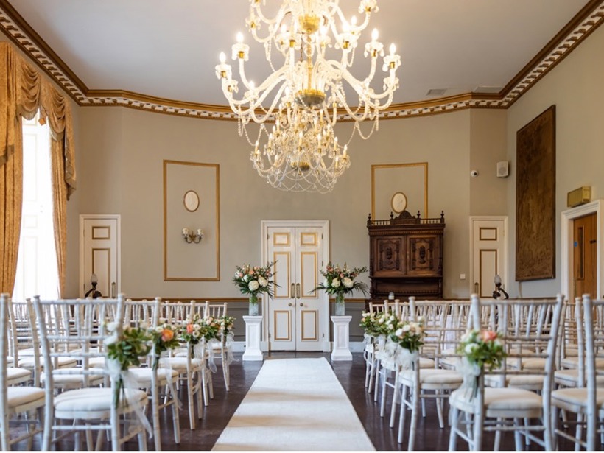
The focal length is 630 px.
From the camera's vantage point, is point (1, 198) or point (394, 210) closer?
point (1, 198)

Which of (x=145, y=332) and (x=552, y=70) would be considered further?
(x=552, y=70)

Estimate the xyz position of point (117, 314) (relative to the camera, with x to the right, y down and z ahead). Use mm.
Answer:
(-989, 474, 3342)

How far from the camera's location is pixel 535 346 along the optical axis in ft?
15.4

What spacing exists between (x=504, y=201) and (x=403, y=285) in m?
2.34

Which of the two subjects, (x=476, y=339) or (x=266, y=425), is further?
(x=266, y=425)

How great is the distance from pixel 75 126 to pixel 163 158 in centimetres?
159

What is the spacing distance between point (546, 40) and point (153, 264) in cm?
729

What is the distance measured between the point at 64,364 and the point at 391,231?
7.08m

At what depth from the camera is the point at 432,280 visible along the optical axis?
1095cm

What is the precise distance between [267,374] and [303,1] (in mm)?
4882

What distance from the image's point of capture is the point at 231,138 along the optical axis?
11.9m

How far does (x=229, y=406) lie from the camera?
589 cm

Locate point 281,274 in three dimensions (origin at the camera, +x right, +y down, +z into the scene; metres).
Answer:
(-0.38, 0.91, 11.87)

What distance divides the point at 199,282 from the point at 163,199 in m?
1.63

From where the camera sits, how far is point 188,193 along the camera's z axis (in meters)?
11.5

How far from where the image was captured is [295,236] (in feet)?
39.0

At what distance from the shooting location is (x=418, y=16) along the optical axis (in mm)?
7917

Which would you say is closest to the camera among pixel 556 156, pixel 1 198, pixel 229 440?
pixel 229 440

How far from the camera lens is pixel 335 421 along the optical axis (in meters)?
5.12

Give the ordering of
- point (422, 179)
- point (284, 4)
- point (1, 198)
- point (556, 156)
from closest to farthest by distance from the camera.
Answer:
point (284, 4) < point (1, 198) < point (556, 156) < point (422, 179)

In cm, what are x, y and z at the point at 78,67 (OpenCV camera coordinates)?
(-346, -246, 964)

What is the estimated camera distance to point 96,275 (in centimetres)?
1075
